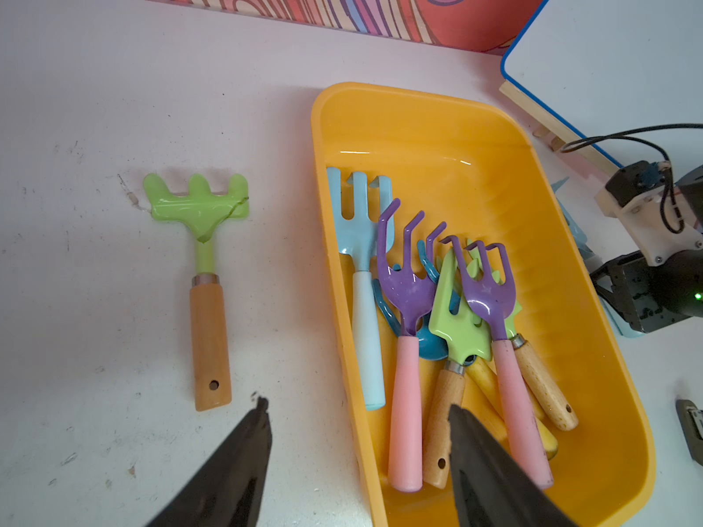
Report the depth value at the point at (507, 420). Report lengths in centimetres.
Somewhere near 24.1 cm.

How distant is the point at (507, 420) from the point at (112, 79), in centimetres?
44.4 cm or so.

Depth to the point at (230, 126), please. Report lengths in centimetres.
Somewhere near 29.1 cm.

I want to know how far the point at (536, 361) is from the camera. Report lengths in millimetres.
The point at (536, 361) sits about 283 mm away.

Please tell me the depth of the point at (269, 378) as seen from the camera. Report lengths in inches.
About 9.0 in from the camera.

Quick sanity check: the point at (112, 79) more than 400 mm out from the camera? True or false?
false

